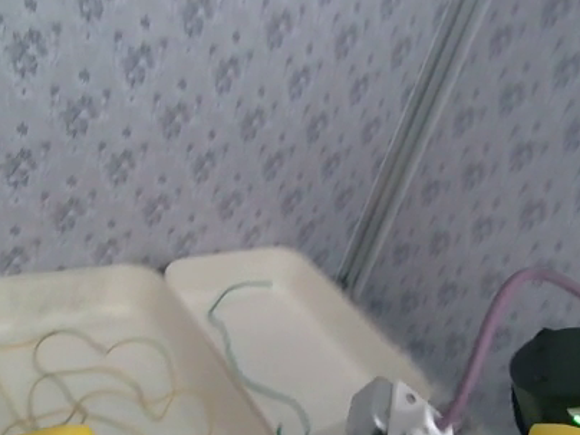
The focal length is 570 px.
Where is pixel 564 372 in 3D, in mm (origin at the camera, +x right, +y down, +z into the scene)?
(133, 75, 265)

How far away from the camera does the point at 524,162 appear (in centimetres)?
81.8

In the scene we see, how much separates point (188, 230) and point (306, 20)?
1.081 feet

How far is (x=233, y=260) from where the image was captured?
2.910ft

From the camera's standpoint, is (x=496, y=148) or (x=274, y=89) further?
(x=496, y=148)

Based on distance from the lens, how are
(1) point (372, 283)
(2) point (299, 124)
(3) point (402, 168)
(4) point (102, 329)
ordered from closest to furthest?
(4) point (102, 329), (2) point (299, 124), (3) point (402, 168), (1) point (372, 283)

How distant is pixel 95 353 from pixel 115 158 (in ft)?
0.825

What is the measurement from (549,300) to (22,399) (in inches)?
27.71

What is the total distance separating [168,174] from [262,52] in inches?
7.77

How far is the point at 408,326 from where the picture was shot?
3.314ft

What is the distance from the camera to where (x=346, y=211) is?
100.4 centimetres

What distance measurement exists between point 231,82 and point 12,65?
255 mm

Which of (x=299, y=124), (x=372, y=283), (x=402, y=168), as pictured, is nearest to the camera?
(x=299, y=124)

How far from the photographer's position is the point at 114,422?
638 millimetres

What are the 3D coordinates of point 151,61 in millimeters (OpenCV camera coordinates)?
(-156, -176, 647)

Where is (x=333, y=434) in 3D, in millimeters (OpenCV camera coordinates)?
(57, 282, 719)

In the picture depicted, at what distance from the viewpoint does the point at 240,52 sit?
706mm

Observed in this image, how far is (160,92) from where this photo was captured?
676 millimetres

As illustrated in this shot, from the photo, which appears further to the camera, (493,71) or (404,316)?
(404,316)

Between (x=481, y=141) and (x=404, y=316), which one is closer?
(x=481, y=141)

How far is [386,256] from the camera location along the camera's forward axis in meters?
1.042

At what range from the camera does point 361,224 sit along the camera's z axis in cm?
104.1

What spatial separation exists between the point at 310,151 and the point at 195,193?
193 millimetres
